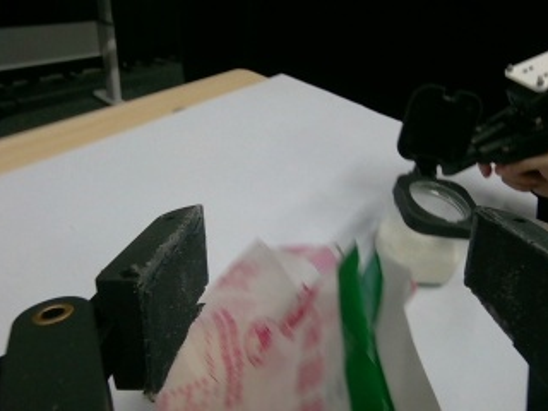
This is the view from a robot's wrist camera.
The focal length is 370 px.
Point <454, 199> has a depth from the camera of 34 centimeters.
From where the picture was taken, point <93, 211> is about 38 centimeters away.
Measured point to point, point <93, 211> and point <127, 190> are 4 centimeters apart.
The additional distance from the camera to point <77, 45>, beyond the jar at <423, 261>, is 140 centimeters.
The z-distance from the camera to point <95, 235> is 35 centimeters.
